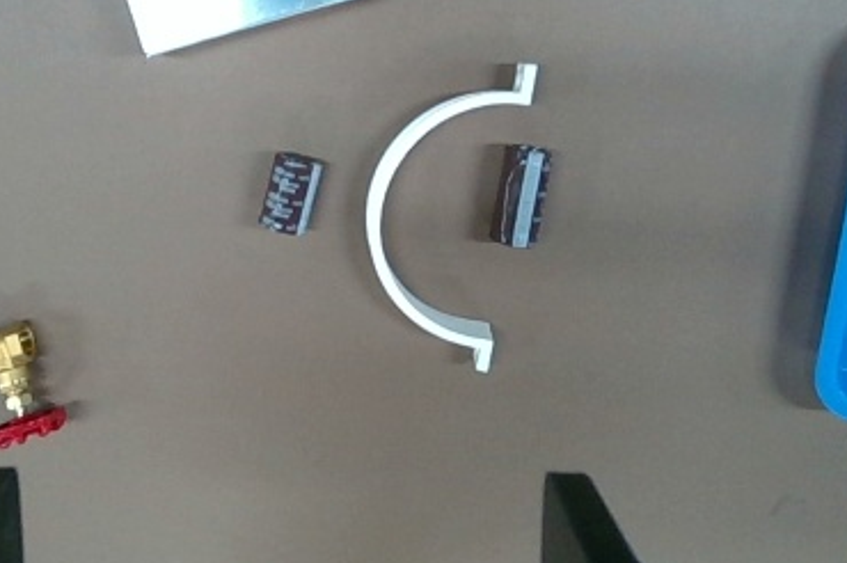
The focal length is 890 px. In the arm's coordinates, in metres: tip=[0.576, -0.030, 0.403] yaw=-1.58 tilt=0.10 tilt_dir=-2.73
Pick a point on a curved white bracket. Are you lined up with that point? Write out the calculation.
Curved white bracket: at (475, 335)
Spot straight below the gripper: (295, 178)
Error right in the image ≈ 0.112 m
Error up in the image ≈ -0.106 m
Image right, in the arm's axes = (cos(yaw), sin(yaw)) = (cos(-1.58), sin(-1.58)) = (-0.009, -1.000)
Image up, in the arm's axes = (-sin(yaw), cos(yaw)) = (1.000, -0.009)
Move = error right × image right + error up × image up = 0.112 × (-0.009, -1.000) + (-0.106) × (1.000, -0.009) = (-0.107, -0.111) m
Goal = tip + move = (0.576, -0.030) + (-0.107, -0.111) = (0.469, -0.141) m
Length of the move = √((-0.107)² + (-0.111)²) = 0.154 m
Lined up (within 0.02 m)? 0.154 ≥ 0.02, so no
